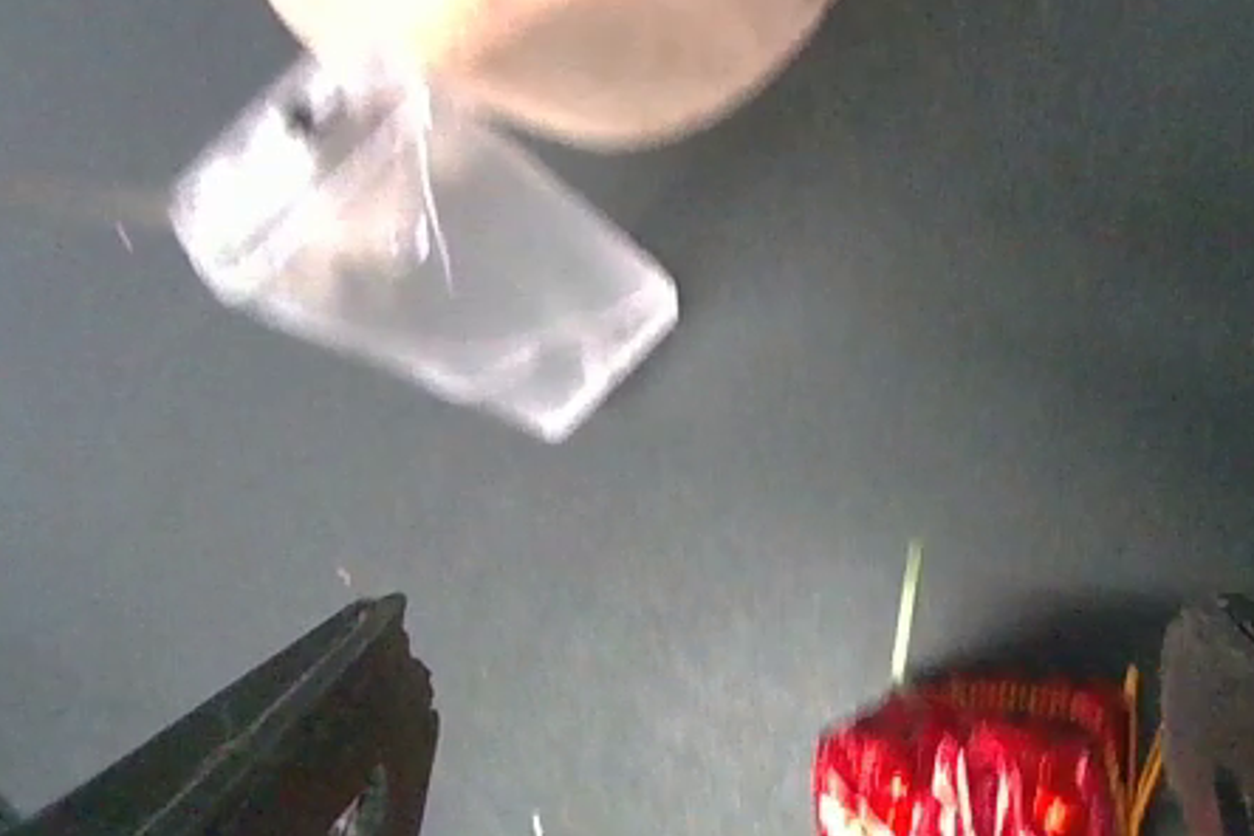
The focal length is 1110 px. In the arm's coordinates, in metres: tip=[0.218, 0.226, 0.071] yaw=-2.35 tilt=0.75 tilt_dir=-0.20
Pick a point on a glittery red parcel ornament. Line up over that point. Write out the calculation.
Glittery red parcel ornament: pixel (981, 803)
Spot straight below the gripper: (1012, 572)
Offset right in the image ≈ 0.006 m, ignoring height (the point only appears left of the landing spot because of the viewpoint)
Offset up in the image ≈ -0.021 m
Image right, in the arm's axes = (cos(yaw), sin(yaw)) = (cos(-2.35), sin(-2.35)) = (-0.703, -0.711)
Image up, in the arm's axes = (-sin(yaw), cos(yaw)) = (0.711, -0.703)
Move = offset right * image right + offset up * image up = 0.006 * (-0.703, -0.711) + (-0.021) * (0.711, -0.703) = (-0.019, 0.010) m
Target = tip + move = (0.218, 0.226) + (-0.019, 0.010) = (0.199, 0.236) m
Distance to move = sqrt((-0.019)^2 + 0.010^2) = 0.021 m
Lined up to begin with (within 0.02 m)? 0.021 >= 0.02, so no
